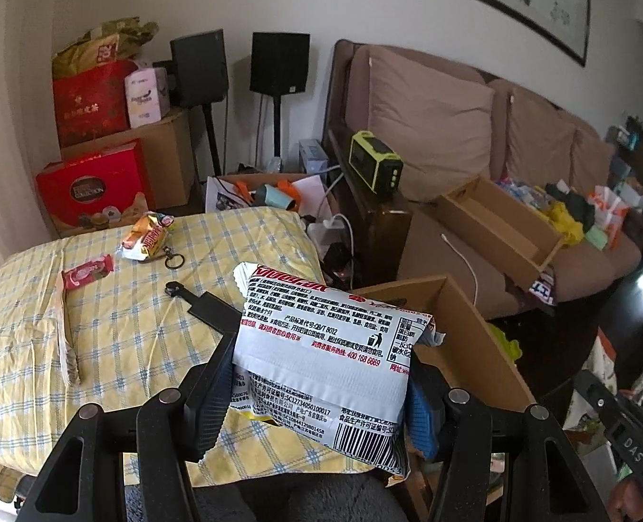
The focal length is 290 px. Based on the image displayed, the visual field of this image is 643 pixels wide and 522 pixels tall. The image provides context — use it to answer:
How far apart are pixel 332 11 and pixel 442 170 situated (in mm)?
729

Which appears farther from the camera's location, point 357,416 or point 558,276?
point 558,276

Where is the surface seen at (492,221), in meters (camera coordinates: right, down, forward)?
(0.553, -0.129, 0.828)

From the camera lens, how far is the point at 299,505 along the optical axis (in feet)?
0.691

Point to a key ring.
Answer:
(173,259)

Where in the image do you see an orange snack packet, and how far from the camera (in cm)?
(149, 238), 33.8 cm

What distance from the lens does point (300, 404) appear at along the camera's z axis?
3.47 inches

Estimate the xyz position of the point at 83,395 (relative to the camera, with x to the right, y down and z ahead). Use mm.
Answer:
(-241, 137, 201)

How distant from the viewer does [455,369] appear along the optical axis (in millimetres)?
483

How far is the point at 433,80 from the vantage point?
0.803m

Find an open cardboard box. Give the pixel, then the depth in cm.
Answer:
(458,333), 49.4 cm

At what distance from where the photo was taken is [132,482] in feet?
0.497

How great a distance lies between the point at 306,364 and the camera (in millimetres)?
91

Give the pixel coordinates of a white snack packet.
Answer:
(325, 347)

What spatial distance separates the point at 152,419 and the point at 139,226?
1.202ft

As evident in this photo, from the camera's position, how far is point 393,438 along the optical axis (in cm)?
7.9

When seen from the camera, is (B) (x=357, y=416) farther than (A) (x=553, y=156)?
No

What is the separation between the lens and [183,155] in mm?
749

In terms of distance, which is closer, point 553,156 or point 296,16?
point 296,16

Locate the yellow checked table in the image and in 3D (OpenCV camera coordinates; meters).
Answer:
(102, 337), at (-0.249, 0.088, 0.258)

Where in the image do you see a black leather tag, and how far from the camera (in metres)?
(206,307), 0.306 metres

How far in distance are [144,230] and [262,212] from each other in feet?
0.628

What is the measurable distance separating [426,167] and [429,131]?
0.124m
